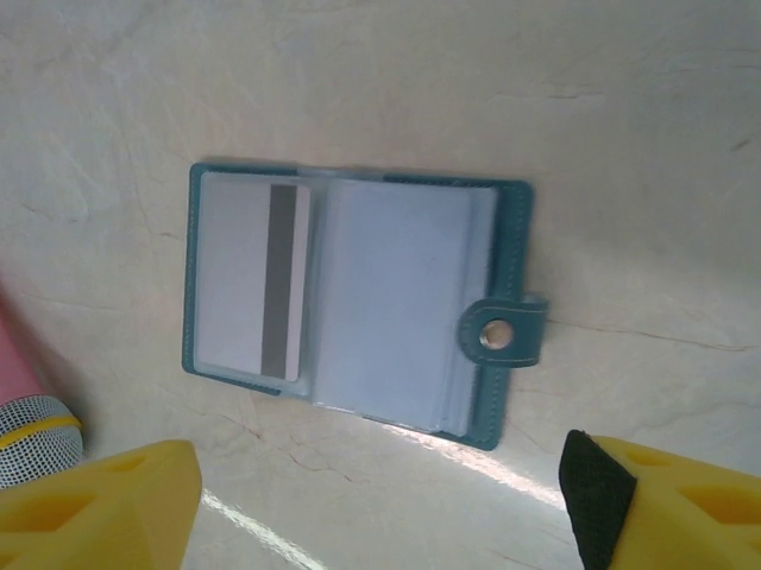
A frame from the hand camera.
Find the depth of the card holder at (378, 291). Reply in plain English. That's 7.4 inches.
